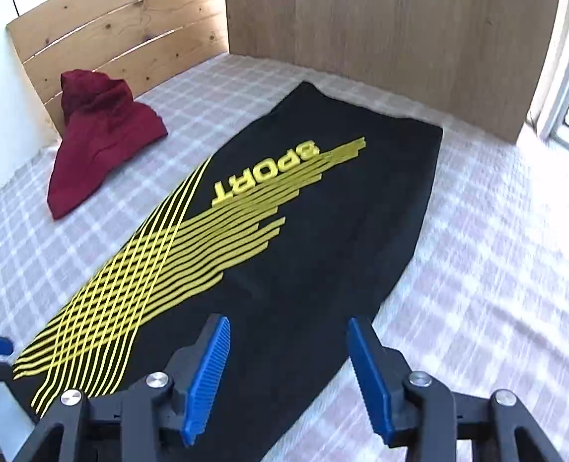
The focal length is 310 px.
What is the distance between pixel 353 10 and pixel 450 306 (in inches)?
16.12

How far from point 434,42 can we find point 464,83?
0.224 feet

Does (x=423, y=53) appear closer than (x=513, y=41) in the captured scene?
No

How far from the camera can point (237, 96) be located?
16.85 inches

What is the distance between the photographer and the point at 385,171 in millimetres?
286

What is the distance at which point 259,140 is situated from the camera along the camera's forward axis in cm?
32.2

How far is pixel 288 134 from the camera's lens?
0.327 meters

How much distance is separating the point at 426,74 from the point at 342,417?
1.374ft

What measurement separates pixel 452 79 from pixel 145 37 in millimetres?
521

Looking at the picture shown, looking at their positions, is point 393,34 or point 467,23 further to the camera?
point 393,34

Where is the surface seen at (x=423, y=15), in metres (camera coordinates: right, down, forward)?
(0.181, -0.285, 0.299)

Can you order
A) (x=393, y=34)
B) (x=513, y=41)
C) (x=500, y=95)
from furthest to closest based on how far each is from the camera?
(x=393, y=34), (x=500, y=95), (x=513, y=41)

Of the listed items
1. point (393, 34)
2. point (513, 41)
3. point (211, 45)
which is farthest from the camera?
point (211, 45)

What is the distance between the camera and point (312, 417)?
17.5 centimetres

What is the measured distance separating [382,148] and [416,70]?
0.169 metres

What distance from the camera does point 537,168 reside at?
0.295 meters

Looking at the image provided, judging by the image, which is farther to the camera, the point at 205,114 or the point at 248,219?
the point at 205,114

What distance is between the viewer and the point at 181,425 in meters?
0.062

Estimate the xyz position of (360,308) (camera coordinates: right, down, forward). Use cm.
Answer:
(5.4, 5.5, 21.0)

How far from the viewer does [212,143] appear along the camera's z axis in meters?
0.357

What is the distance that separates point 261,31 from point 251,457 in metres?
0.604

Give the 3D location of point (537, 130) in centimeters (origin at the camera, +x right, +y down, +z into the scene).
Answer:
(39.3, -16.2, 33.7)

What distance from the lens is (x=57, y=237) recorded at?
0.295m
